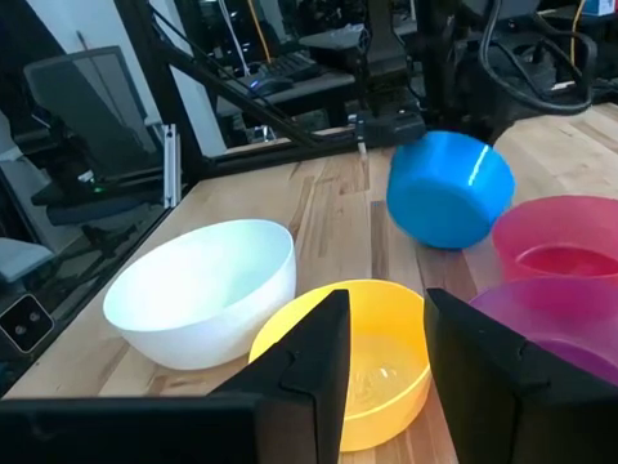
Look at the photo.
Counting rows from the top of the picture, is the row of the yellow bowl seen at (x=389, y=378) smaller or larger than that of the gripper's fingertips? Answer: Larger.
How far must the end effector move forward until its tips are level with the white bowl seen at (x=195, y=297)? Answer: ~254 millimetres.
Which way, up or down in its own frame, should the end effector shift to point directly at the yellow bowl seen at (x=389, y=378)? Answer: Down.
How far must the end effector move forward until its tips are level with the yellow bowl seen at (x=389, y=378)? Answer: ~129 millimetres.
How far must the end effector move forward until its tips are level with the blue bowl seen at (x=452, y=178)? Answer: ~241 millimetres.
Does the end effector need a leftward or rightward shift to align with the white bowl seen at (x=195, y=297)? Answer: Left.
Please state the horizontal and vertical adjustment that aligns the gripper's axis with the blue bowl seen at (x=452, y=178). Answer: 72 millimetres to the right and 23 millimetres down.
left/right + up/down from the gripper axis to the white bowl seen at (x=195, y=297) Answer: 160 millimetres to the left and 140 millimetres down.
